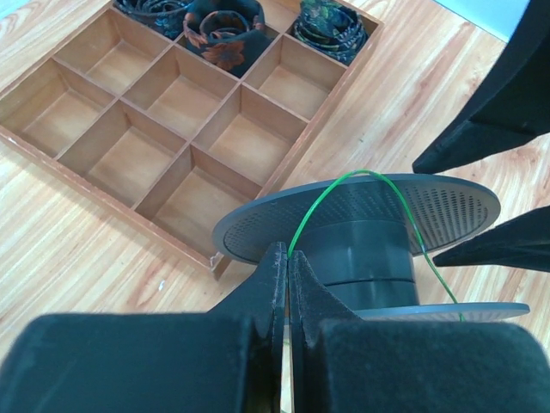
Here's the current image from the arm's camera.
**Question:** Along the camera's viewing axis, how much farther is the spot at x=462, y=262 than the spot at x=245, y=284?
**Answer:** ~3.0 inches.

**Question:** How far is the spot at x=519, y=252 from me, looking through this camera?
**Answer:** ~6.4 inches.

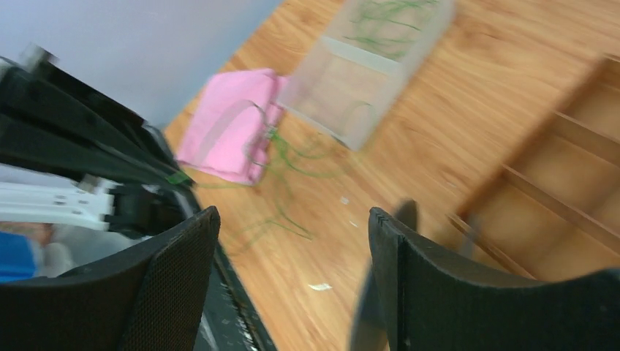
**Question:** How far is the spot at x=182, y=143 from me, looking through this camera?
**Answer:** ~27.7 inches.

